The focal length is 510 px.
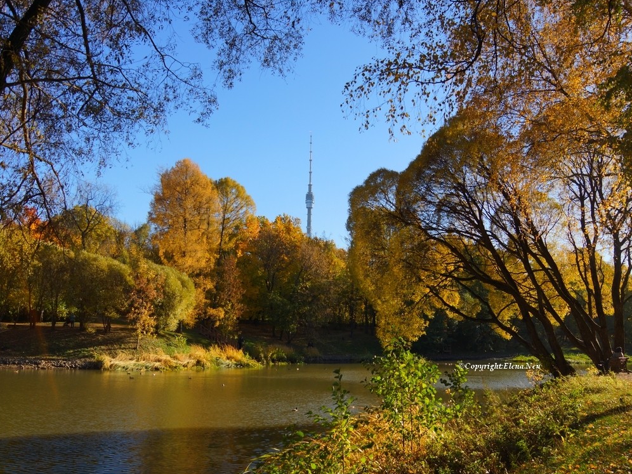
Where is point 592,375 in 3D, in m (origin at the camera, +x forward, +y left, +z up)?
(12.43, -6.61, -3.32)

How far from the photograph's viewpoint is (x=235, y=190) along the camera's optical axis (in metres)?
41.2

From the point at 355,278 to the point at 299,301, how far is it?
476 centimetres

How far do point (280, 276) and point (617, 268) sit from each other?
104 ft

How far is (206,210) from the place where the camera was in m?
36.3

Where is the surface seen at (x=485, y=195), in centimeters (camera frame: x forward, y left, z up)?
(1359, -441, 107)

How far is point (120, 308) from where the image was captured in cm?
2829

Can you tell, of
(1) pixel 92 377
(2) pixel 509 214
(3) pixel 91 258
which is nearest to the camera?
(2) pixel 509 214

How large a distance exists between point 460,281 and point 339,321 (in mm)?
33548

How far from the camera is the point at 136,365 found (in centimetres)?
2558

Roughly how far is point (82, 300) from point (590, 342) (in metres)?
25.1

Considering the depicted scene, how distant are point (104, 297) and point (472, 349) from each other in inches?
1217

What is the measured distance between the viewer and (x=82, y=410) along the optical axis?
13.9 meters

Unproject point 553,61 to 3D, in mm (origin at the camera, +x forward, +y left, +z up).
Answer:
(9136, -4121, 3035)

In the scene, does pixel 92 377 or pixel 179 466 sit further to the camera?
pixel 92 377

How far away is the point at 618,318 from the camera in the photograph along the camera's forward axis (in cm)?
1455

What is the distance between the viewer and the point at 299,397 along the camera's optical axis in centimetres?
1817

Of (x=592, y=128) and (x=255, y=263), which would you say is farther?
(x=255, y=263)

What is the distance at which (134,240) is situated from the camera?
46.4m

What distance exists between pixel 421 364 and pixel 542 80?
18.9 feet

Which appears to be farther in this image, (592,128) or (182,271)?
(182,271)

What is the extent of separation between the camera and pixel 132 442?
421 inches

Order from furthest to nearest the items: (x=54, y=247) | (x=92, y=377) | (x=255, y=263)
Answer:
(x=255, y=263) → (x=92, y=377) → (x=54, y=247)
